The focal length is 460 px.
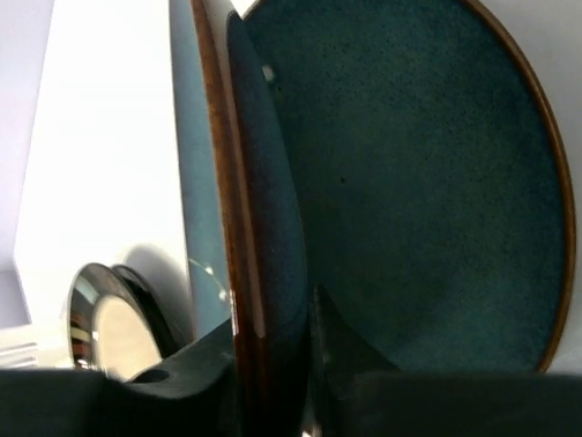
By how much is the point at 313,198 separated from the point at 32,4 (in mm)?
483

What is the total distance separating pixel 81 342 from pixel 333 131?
400 millimetres

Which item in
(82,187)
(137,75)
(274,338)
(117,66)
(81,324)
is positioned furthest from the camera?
(82,187)

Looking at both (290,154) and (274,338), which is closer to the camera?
(274,338)

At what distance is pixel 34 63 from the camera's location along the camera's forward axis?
1.922ft

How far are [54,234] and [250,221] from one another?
669mm

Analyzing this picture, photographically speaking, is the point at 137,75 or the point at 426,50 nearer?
the point at 426,50

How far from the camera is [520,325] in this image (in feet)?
0.49

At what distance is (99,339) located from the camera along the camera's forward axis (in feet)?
1.52

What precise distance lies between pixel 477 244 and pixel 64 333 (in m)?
0.59

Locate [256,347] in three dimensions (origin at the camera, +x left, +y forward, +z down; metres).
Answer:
(0.007, 0.088, 0.025)

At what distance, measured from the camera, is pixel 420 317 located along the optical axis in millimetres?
182

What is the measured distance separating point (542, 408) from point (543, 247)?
129 millimetres

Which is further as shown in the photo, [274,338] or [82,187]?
[82,187]

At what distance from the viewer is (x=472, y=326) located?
163 mm

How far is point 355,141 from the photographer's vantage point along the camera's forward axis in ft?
0.64

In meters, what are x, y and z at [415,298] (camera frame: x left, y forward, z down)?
(-0.051, 0.183, 0.033)

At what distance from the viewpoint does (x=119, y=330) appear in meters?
0.43

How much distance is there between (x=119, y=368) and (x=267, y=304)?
1.353ft

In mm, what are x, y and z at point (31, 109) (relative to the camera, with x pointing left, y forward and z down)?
(361, 646, -152)

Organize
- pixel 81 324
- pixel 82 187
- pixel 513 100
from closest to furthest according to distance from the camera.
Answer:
pixel 513 100 < pixel 81 324 < pixel 82 187

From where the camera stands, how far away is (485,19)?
0.477 feet

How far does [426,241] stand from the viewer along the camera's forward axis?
0.18 metres
